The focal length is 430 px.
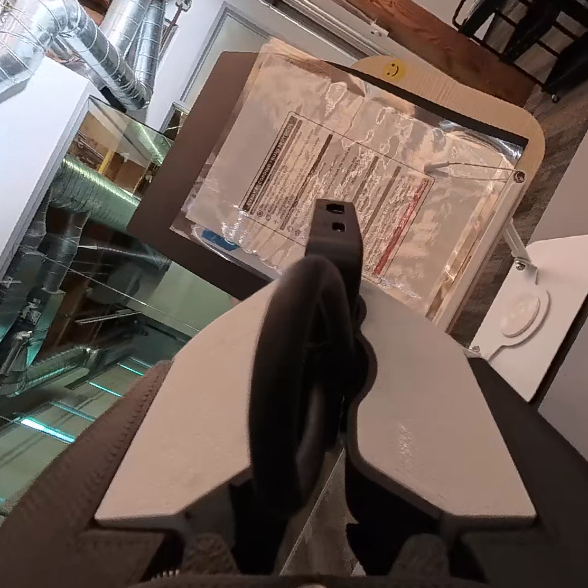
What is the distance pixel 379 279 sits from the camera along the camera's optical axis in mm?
445

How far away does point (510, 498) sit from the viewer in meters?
0.062

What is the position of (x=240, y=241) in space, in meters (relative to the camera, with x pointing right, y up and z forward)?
(-0.055, 0.056, 0.484)

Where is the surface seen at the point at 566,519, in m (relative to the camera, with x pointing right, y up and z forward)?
(0.041, -0.034, 0.058)

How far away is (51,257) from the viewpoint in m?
4.208

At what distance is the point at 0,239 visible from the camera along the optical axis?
8.604ft

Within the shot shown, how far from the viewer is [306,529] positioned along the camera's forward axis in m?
2.829

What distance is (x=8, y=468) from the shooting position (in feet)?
13.998

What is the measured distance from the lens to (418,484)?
65mm

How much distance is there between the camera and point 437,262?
16.88 inches

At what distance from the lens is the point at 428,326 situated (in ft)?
0.335

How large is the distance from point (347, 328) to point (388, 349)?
11mm

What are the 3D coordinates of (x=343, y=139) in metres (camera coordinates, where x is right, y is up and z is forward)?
(0.058, 0.166, 0.471)
